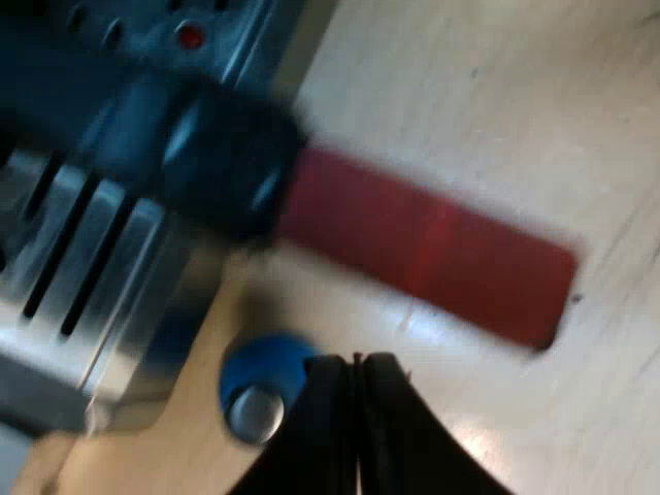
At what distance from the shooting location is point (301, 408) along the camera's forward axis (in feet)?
0.310

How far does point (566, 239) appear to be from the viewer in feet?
0.950

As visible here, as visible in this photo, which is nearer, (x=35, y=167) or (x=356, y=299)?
(x=35, y=167)

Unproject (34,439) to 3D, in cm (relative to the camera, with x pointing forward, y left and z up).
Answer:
(23.4, 11.3, -6.6)

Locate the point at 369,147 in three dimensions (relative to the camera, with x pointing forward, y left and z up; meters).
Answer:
(0.291, -0.015, 0.054)

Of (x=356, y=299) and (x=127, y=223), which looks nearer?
(x=127, y=223)

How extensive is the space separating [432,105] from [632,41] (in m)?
0.097

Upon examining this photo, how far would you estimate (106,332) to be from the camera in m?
0.232

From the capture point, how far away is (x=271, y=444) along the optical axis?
85 millimetres

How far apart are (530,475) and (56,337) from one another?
20.9cm

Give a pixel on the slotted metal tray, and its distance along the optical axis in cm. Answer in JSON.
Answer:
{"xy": [84, 268], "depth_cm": 23.3}

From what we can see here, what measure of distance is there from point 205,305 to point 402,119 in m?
0.125

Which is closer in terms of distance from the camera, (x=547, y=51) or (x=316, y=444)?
(x=316, y=444)

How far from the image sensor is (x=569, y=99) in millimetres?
292

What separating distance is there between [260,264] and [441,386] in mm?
100

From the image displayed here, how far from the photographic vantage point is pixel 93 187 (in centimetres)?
23.5

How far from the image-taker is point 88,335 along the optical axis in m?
0.232

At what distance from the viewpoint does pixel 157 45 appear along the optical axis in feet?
0.776
